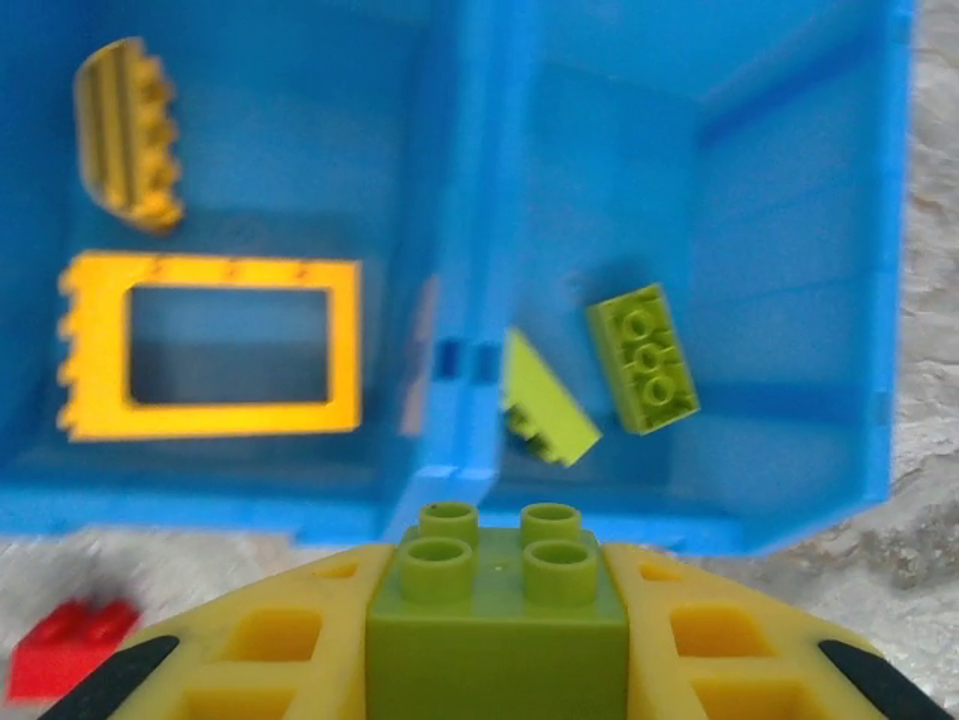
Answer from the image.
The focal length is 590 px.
### With the camera at the origin and axes x right, y down, z forward, what are the coordinates of the green wedge in mm?
[24, 18, 250]

